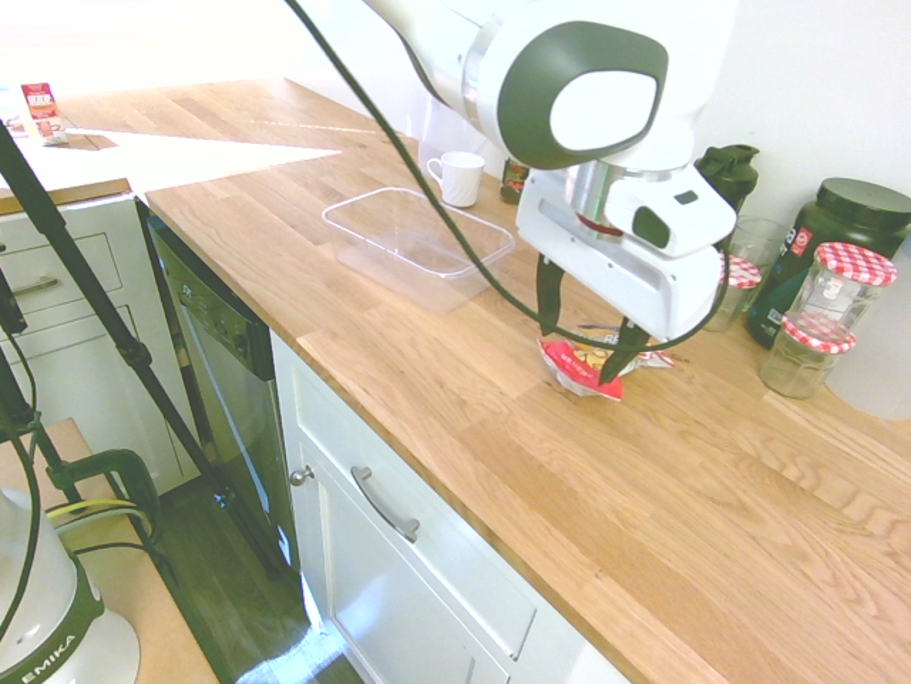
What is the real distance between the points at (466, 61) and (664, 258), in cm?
19.4
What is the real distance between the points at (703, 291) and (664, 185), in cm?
8.3
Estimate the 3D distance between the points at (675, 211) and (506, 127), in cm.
14.2
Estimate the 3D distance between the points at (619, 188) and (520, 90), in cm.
12.5
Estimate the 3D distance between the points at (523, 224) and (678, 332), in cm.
18.7
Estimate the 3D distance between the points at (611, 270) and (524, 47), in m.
0.208
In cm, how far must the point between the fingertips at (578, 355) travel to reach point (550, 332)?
4.0
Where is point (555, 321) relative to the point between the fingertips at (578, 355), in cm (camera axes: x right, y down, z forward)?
-2.1, -3.6, 1.3
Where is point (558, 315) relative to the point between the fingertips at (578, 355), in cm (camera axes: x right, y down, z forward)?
-1.9, -4.1, 0.9
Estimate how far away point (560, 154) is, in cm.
33.3
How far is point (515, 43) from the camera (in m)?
0.316
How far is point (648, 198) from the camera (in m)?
0.394
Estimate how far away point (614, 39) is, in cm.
30.6
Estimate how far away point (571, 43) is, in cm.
30.1
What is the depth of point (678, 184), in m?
0.405
